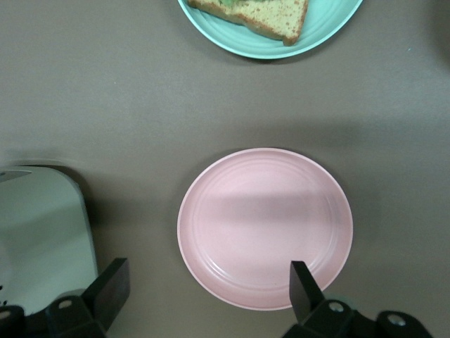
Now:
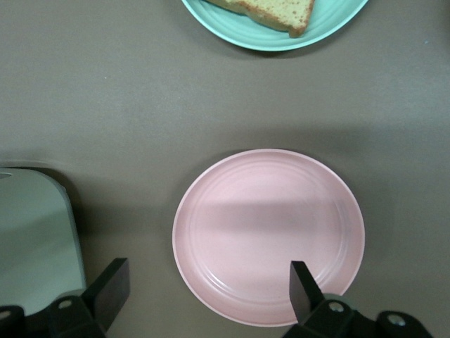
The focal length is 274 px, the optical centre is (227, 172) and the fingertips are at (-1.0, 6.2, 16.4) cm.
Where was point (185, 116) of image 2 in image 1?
[188, 118]
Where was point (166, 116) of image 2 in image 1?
[171, 118]
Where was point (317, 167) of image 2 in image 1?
[309, 165]
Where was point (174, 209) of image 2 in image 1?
[178, 203]
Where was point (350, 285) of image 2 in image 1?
[340, 272]
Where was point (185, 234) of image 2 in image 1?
[189, 226]
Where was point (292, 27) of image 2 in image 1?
[285, 37]
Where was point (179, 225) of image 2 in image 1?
[183, 218]
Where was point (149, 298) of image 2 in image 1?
[155, 285]
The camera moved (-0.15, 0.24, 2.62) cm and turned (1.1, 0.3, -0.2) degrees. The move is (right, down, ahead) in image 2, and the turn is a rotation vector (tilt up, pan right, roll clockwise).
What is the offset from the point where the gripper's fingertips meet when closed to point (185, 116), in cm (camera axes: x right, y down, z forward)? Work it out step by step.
Same point in image 1: (188, 118)
Lens distortion: small
Corrected for the turn = (188, 118) rotated by (-1.1, -0.3, 0.2) degrees = (187, 123)
Disparity in y = 123 - 116 = 7 px, too small to triangulate
Estimated depth: about 28.7 cm
Right of the camera = (x - centre x) * depth / focal length = (185 - 227) * 28.7 / 274 = -4.4 cm
Down from the camera = (y - centre y) * depth / focal length = (116 - 172) * 28.7 / 274 = -5.9 cm
From the fingertips = (right, down, depth) - fingertips = (-4.4, -5.9, 28.7) - (-1.0, 6.2, 16.4) = (-3.4, -12.1, 12.3) cm
If I closed now, would that point be between the fingertips? no
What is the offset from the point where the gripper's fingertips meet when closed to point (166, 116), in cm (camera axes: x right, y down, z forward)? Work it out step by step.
Same point in image 1: (171, 118)
Lens distortion: small
Corrected for the turn = (171, 118) rotated by (-1.1, -0.3, 0.2) degrees = (170, 123)
Disparity in y = 123 - 116 = 7 px, too small to triangulate
Estimated depth: about 28.8 cm
Right of the camera = (x - centre x) * depth / focal length = (166 - 227) * 28.8 / 274 = -6.4 cm
Down from the camera = (y - centre y) * depth / focal length = (116 - 172) * 28.8 / 274 = -5.9 cm
From the fingertips = (right, down, depth) - fingertips = (-6.4, -5.9, 28.8) - (-1.0, 6.2, 16.4) = (-5.4, -12.1, 12.4) cm
If I closed now, would that point be between the fingertips? no
